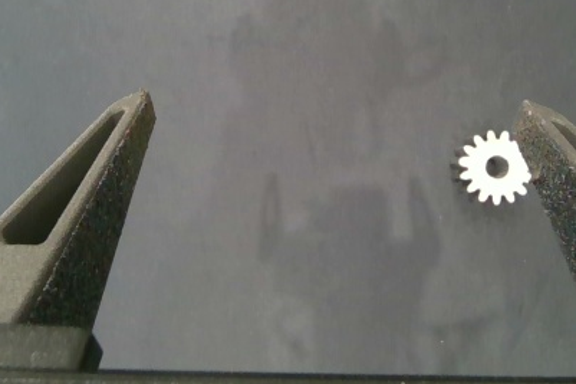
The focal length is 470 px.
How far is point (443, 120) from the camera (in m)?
0.36
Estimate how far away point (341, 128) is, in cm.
36.4
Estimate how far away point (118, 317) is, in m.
0.37
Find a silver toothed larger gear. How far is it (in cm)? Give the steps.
Location: (494, 168)
Edges: (476, 135), (507, 200)
Size in pixels = √((507 − 476)² + (200 − 135)²) = 72 px
Real size ≈ 5.0 cm
Depth = focal length × real size ÷ size in pixels = 470 × 5.0 ÷ 72 = 32.6 cm
